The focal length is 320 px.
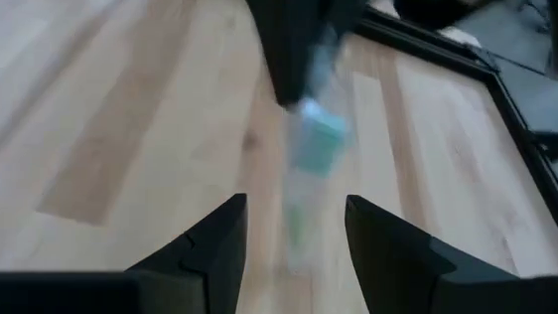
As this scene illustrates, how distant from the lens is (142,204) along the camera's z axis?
0.246m

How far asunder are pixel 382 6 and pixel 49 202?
0.609 meters

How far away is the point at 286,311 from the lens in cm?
23.8

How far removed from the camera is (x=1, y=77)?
26.6cm

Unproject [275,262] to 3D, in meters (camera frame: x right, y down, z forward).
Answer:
(-0.003, 0.084, 0.256)

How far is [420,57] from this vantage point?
55.2 cm

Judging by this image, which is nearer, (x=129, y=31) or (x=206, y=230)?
(x=206, y=230)

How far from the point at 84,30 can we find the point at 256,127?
0.211 meters

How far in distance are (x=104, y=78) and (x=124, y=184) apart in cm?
12.1

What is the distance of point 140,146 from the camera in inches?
10.80

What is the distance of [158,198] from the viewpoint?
25.3 cm

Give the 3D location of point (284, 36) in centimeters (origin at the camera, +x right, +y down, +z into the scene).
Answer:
(0.2, -3.6, 9.6)

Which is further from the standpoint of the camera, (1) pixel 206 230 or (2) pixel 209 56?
(2) pixel 209 56

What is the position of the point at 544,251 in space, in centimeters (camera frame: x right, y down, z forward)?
(29.8, 10.6, 37.3)

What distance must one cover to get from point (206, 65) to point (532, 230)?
0.427 m

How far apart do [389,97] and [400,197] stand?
0.541 ft

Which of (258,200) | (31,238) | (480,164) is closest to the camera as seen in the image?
(31,238)

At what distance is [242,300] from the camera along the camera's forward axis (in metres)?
0.232

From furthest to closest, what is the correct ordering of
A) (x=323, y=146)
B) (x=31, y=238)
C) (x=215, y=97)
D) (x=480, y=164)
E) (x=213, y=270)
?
(x=480, y=164) → (x=215, y=97) → (x=31, y=238) → (x=323, y=146) → (x=213, y=270)

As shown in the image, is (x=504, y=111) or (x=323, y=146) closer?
(x=323, y=146)

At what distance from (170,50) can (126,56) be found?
0.049m

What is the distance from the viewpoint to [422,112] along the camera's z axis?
18.01 inches

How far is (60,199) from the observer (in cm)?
22.7
